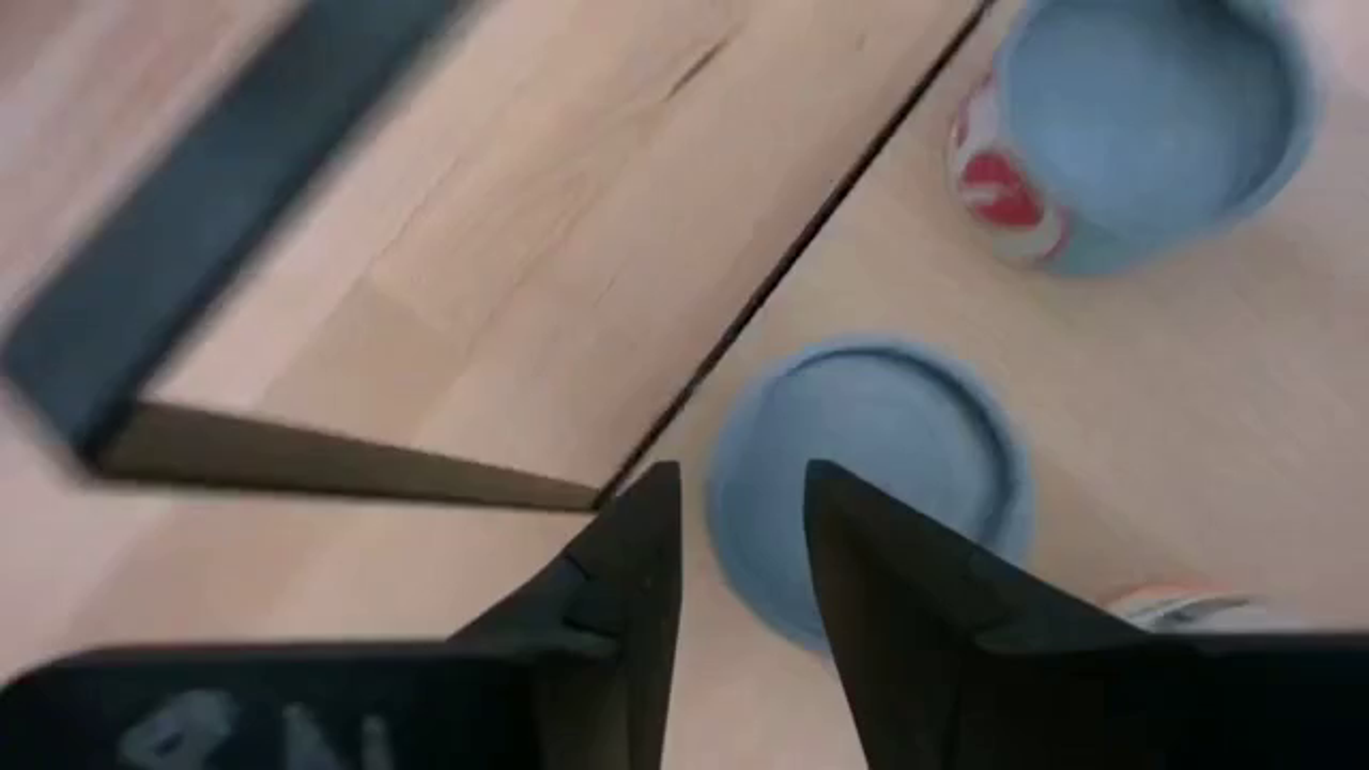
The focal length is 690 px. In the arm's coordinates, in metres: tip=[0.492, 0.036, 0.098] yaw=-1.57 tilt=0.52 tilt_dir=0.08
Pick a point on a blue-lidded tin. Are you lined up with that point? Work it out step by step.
Blue-lidded tin: at (1139, 116)
Where the gripper would land: (732, 498)
Gap right in the picture ≈ 0.087 m
Gap up in the picture ≈ 0.083 m
Picture right, in the arm's axes = (cos(yaw), sin(yaw)) = (cos(-1.57), sin(-1.57)) = (0.001, -1.000)
Picture up, in the arm's axes = (-sin(yaw), cos(yaw)) = (1.000, 0.001)
Move = gap right × picture right + gap up × picture up = 0.087 × (0.001, -1.000) + 0.083 × (1.000, 0.001) = (0.083, -0.087) m
Target = tip + move = (0.492, 0.036) + (0.083, -0.087) = (0.575, -0.051) m
Distance to move = √(0.083² + (-0.087)²) = 0.120 m
Lined up (within 0.02 m)? 0.120 ≥ 0.02, so no
